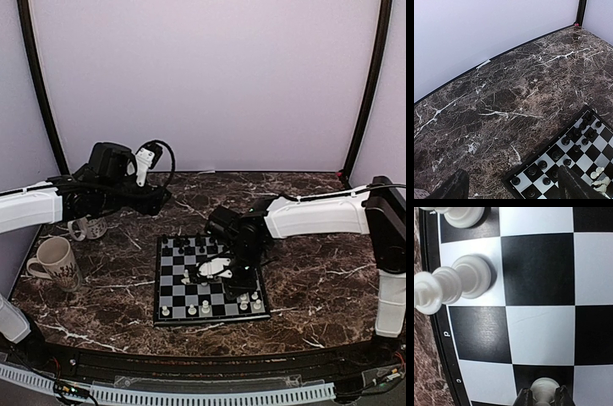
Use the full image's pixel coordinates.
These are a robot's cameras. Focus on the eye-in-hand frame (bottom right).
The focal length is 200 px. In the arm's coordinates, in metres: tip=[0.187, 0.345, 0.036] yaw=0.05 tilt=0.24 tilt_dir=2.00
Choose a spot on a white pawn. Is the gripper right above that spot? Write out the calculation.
White pawn: at (545, 383)
Spot straight below the gripper: (544, 387)
Offset right in the picture ≈ 0.001 m
Offset up in the picture ≈ 0.008 m
Picture right, in the arm's axes = (cos(yaw), sin(yaw)) = (cos(0.05), sin(0.05)) = (0.999, 0.050)
Picture up, in the arm's axes = (-sin(yaw), cos(yaw)) = (-0.050, 0.999)
Move = offset right · picture right + offset up · picture up = 0.001 · (0.999, 0.050) + 0.008 · (-0.050, 0.999) = (0.001, 0.008) m
Goal = tip + move = (0.187, 0.345) + (0.001, 0.008) = (0.188, 0.353) m
Length of the move = √(0.001² + 0.008²) = 0.008 m
Lined up (within 0.02 m)? 0.008 < 0.02, so yes
